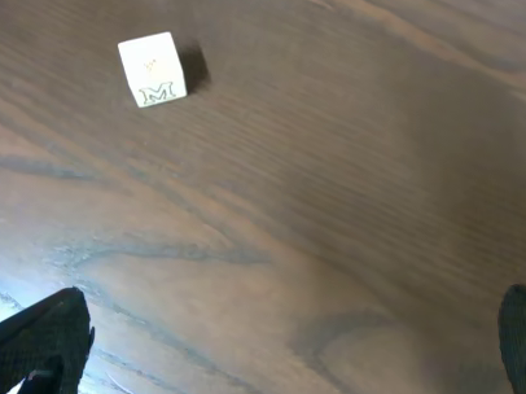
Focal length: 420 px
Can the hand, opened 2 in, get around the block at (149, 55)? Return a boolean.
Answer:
True
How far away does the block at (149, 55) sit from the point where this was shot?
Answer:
Approximately 9.4 in.
